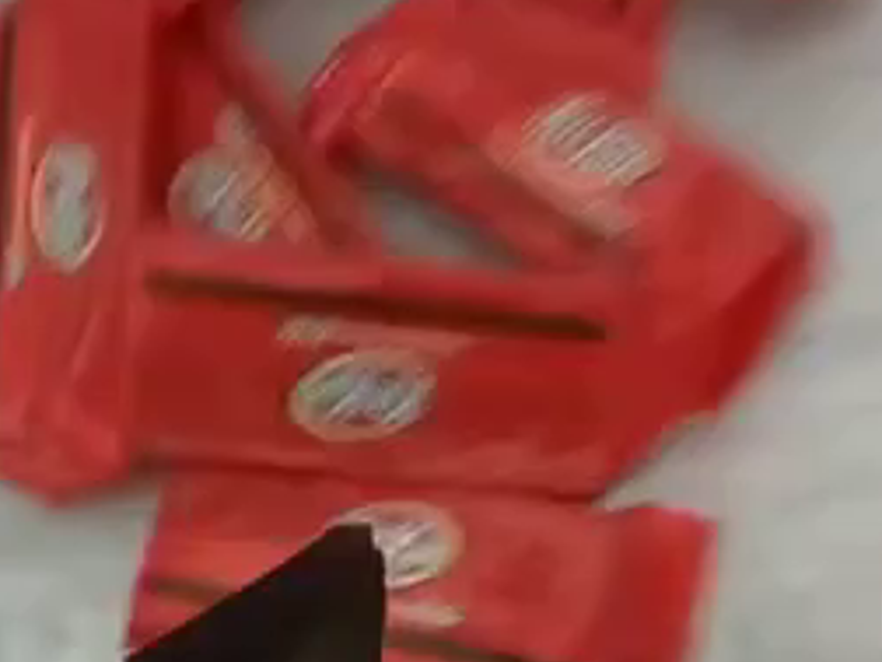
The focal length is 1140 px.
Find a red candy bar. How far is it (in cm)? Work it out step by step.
Pixel: (544, 590)
Opposite edges: (159, 522), (687, 648)
Apparent size = √((687 - 159)² + (648 - 522)²) = 543 px
Actual size ≈ 8.1 cm
Depth = focal length · actual size / apparent size = 1140 · 8.1 / 543 = 17.0 cm
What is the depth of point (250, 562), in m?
0.169
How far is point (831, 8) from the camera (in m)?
0.195
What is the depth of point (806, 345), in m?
0.181
